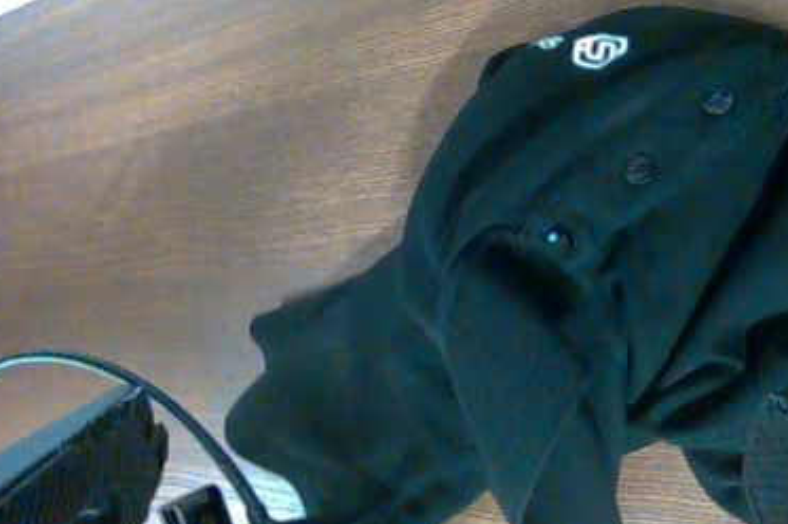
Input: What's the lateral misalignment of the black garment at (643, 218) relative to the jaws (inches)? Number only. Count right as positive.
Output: +2.8
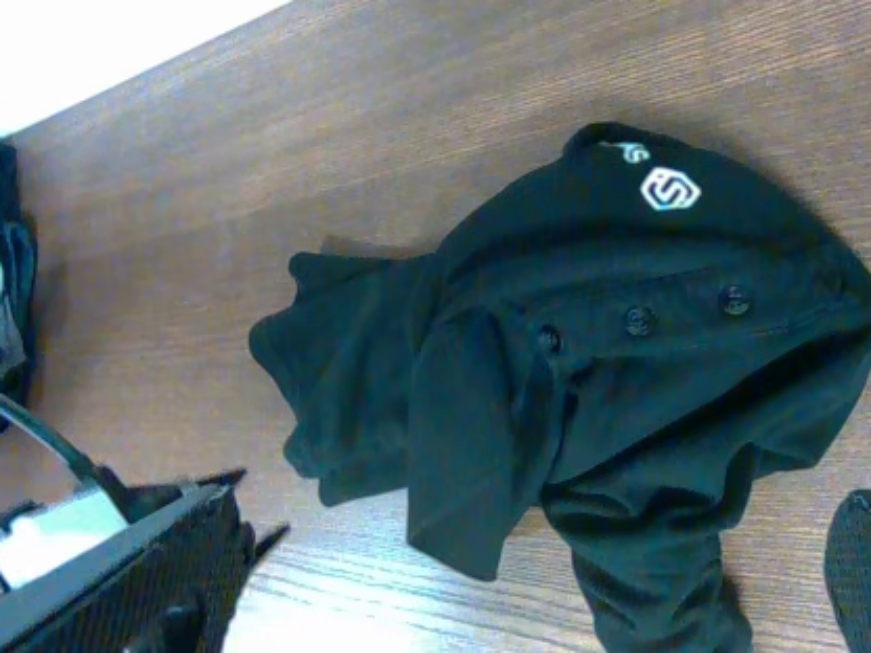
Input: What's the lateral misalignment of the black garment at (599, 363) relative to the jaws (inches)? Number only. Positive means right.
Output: +1.1
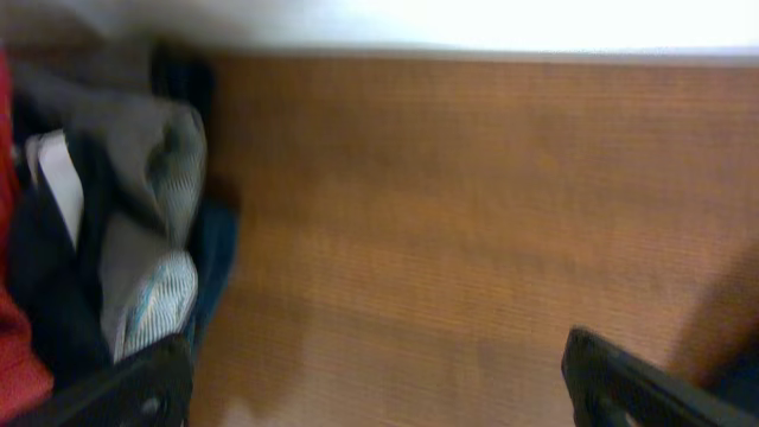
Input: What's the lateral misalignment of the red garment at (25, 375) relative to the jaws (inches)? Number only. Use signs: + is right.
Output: -5.2
